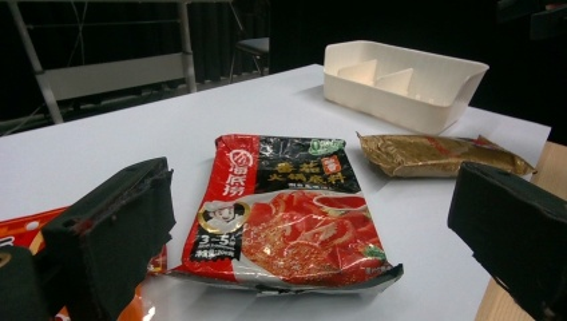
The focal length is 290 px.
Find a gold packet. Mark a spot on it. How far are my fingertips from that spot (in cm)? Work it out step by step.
Where the fingertips would meet: pixel (308, 180), depth ≈ 11.4 cm
Gold packet: pixel (408, 155), depth ≈ 33.8 cm
Ahead = object depth - fingertip depth = 33.8 - 11.4 = 22.4 cm
Right of the fingertips ≈ 13.6 cm
Down from the fingertips ≈ -1.3 cm
Total distance = sqrt(ahead^2 + right^2 + down^2) = sqrt(22.4^2 + 13.6^2 + (-1.3)^2) = 26.2 cm
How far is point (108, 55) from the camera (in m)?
1.721
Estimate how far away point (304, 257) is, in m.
0.190
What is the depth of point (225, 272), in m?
0.174
